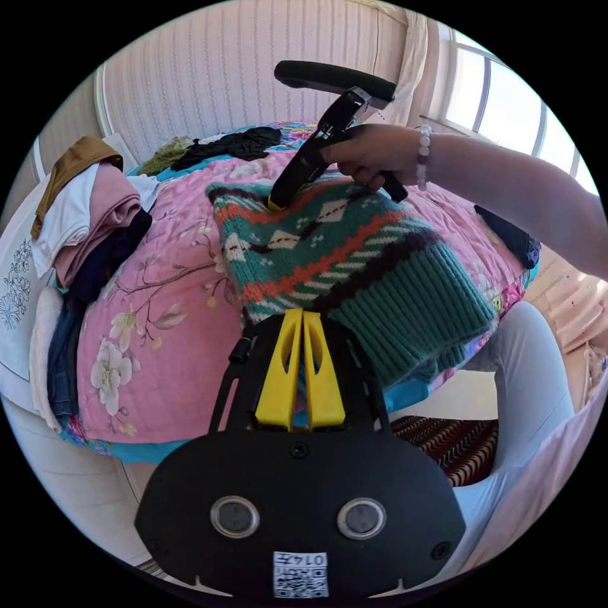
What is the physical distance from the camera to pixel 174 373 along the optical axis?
181 mm

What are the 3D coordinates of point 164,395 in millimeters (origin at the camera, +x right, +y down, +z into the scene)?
(-183, 108, 168)

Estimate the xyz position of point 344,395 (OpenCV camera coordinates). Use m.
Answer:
(0.016, 0.035, 0.068)

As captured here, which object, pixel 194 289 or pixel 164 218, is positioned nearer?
pixel 194 289

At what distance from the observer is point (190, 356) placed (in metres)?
0.193

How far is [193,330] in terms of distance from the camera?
0.208m

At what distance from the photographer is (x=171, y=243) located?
0.918 ft

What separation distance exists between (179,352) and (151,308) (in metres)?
0.095

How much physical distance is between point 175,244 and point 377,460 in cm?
40.1

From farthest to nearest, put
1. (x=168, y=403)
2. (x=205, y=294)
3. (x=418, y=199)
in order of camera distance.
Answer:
1. (x=418, y=199)
2. (x=205, y=294)
3. (x=168, y=403)

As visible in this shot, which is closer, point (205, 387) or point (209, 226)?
point (205, 387)

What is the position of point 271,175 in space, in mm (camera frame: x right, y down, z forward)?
(-105, -395, 425)

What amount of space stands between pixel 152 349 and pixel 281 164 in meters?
0.589

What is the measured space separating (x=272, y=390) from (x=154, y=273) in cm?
32.2

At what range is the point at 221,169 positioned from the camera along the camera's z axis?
43.7cm

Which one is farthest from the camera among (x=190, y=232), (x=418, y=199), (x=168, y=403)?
(x=418, y=199)

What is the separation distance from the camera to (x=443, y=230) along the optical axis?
31.5 cm

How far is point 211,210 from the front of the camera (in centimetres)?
32.3

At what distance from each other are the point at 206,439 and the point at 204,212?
42.8cm

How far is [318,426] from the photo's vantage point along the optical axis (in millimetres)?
60

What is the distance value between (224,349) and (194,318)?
0.220 feet

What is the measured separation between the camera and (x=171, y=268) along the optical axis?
0.245 meters

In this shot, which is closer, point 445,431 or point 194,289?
point 194,289
